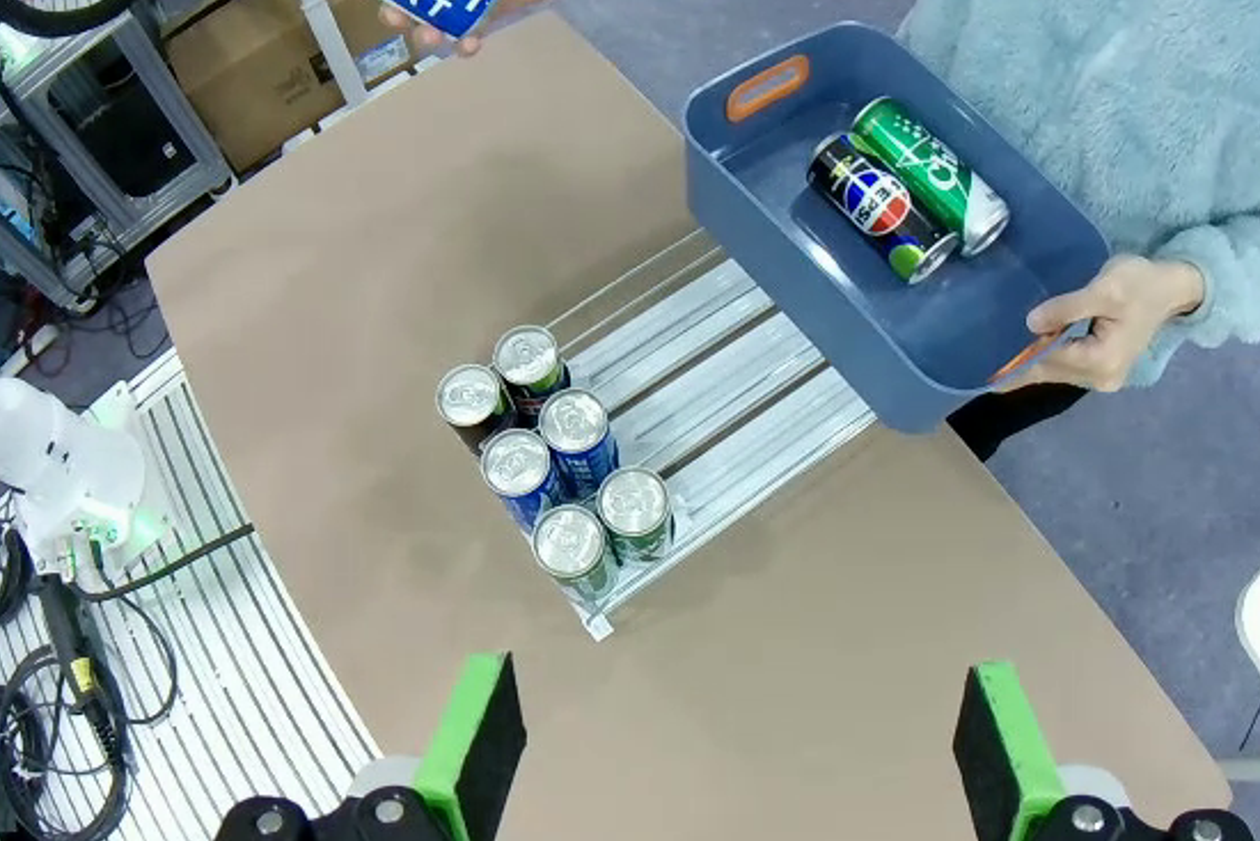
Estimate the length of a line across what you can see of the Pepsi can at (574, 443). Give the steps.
Real size ≈ 4.6 cm
Endpoints: (554, 455), (609, 425)
Apparent size = √((609 - 554)² + (455 - 425)²) = 63 px
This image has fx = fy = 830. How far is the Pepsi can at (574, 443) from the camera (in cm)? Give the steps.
Distance = focal length × real size / apparent size = 830 × 4.6 / 63 = 60.6 cm
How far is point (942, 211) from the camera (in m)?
0.564
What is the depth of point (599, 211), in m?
0.830
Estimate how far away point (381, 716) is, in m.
0.659
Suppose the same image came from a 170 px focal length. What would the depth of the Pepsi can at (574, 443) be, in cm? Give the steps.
Distance = focal length × real size / apparent size = 170 × 4.6 / 63 = 12.4 cm
